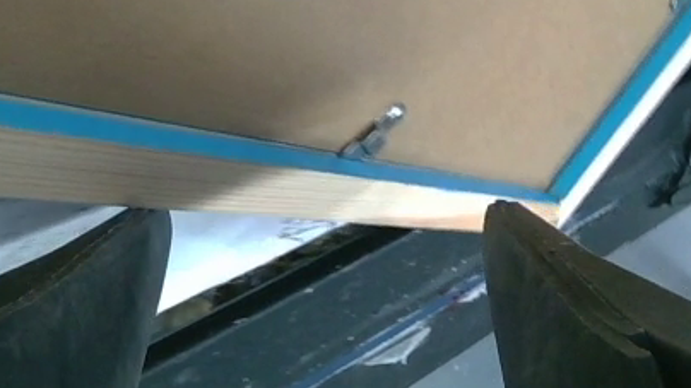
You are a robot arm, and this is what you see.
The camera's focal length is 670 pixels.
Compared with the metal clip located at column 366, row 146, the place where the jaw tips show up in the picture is lower.
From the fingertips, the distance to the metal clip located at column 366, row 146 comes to 4.0 cm.
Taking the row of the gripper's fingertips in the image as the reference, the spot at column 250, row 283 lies below it.
